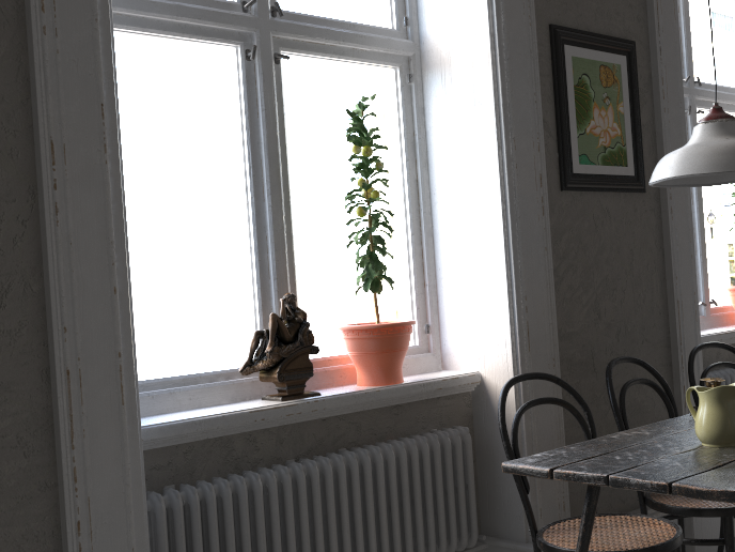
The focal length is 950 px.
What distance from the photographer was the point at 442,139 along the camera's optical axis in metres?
3.47

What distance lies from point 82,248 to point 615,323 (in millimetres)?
2095

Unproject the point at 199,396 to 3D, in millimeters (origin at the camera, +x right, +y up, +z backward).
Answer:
(-505, -364, -2929)

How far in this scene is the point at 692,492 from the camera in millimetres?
2099

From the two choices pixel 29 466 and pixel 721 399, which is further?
pixel 721 399

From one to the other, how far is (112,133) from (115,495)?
2.88ft

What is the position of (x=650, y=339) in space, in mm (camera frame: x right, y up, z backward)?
(1143, -258, -3743)

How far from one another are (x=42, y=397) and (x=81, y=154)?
0.58 m

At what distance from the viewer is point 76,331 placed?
230cm

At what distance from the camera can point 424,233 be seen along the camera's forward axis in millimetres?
3527

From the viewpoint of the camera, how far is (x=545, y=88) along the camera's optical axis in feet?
11.2

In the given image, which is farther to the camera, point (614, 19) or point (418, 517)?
point (614, 19)

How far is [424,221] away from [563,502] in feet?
3.73

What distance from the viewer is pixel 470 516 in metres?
3.25

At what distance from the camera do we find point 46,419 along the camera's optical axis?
2.28 metres

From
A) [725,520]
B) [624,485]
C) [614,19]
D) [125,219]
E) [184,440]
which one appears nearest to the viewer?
[624,485]

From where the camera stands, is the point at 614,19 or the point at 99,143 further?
the point at 614,19

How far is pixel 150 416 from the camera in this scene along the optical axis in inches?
110

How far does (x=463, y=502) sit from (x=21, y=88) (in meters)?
1.89

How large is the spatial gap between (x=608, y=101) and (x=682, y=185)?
43.8 inches

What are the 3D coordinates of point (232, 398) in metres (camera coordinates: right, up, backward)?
(-0.42, -0.38, -3.00)

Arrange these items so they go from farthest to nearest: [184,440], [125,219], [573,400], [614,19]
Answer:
[614,19], [573,400], [184,440], [125,219]

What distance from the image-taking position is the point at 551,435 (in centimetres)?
331
